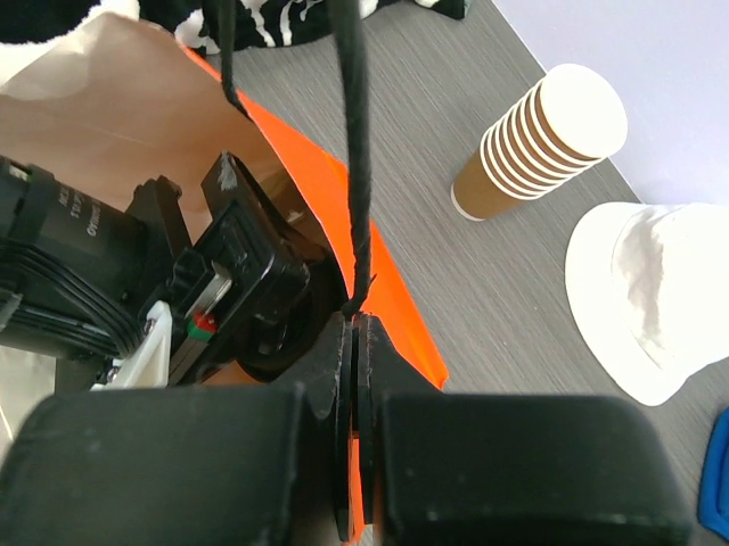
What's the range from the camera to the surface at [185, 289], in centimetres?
14.0
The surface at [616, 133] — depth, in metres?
0.376
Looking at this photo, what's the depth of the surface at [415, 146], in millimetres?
538
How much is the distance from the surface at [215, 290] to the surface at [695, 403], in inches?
25.4
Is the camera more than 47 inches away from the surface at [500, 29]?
no
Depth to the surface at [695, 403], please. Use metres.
0.558
